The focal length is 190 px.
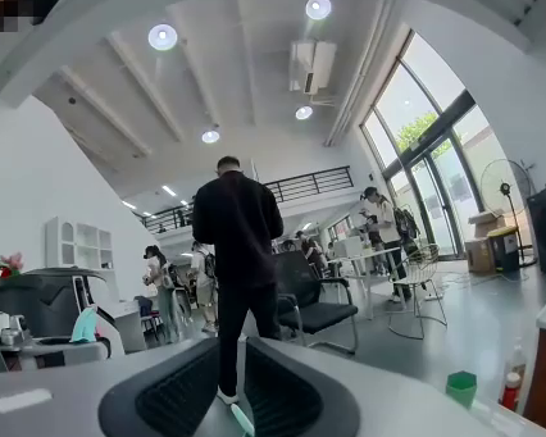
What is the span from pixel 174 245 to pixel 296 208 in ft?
13.001

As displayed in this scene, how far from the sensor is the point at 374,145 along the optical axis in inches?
209.14

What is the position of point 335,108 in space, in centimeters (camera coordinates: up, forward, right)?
(348.3, 586.5, 204.6)

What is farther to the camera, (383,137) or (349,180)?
(349,180)

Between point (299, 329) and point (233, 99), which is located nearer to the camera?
point (299, 329)

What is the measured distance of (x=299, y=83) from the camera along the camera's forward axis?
430.3 centimetres

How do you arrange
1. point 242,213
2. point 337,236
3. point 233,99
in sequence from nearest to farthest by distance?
point 242,213
point 233,99
point 337,236

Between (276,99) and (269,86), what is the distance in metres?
0.533

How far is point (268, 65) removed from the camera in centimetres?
450.2

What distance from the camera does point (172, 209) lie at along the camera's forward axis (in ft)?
20.940

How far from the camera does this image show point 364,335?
1647 millimetres

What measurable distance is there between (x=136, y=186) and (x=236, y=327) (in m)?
6.897

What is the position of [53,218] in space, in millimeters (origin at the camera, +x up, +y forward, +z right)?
(88, 1380, -2512)

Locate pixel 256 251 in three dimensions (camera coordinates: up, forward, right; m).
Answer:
(-0.186, 1.071, -0.087)

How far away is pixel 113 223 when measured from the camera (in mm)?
2647

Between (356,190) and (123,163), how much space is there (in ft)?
27.066

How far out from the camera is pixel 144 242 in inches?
138.17

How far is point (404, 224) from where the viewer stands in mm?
2352

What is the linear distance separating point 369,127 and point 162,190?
7.098 meters

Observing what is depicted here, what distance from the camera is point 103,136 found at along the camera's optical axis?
4.451 meters

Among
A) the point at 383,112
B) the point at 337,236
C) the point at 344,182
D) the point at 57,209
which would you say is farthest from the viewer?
the point at 337,236

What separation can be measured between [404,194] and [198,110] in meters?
6.205

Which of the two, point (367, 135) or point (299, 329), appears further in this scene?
point (367, 135)
